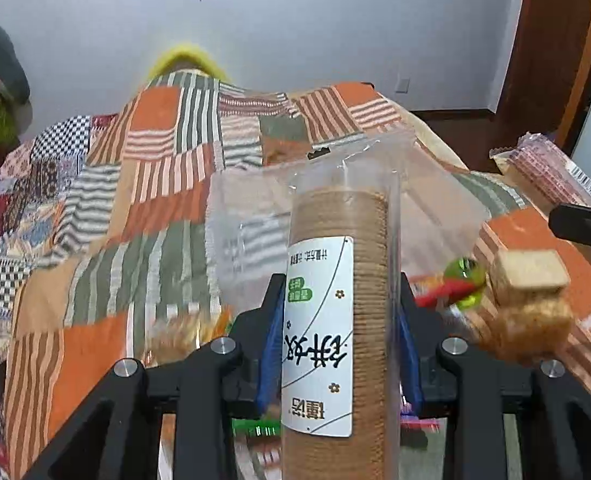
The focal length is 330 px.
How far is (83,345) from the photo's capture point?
299 millimetres

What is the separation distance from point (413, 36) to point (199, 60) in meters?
1.193

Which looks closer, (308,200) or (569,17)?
(308,200)

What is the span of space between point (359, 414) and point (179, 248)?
0.327 metres

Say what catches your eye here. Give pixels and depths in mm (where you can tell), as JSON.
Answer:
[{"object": "tall cracker sleeve", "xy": [338, 325], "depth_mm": 90}, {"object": "patchwork bed", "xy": [135, 184], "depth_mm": 578}, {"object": "clear bin", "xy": [254, 227]}, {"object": "green jelly cup", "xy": [465, 276]}]

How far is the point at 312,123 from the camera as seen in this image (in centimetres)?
72.8

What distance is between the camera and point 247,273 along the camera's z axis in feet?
1.156

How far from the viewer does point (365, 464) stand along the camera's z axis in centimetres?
8.1

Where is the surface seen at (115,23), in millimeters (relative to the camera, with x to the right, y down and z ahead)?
(-868, -927, 1115)

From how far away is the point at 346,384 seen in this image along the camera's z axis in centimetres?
8.6

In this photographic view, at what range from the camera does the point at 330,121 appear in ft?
2.388

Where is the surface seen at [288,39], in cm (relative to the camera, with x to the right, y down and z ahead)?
(-6.1, -97.3, 142.0)

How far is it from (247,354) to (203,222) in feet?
1.168

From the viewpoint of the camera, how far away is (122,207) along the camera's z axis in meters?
0.542

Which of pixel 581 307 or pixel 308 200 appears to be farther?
pixel 581 307

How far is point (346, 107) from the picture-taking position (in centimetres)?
75.3

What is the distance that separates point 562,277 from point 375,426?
28.6cm

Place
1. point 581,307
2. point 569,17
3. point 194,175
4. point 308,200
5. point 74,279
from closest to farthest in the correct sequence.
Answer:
point 308,200 → point 581,307 → point 74,279 → point 194,175 → point 569,17
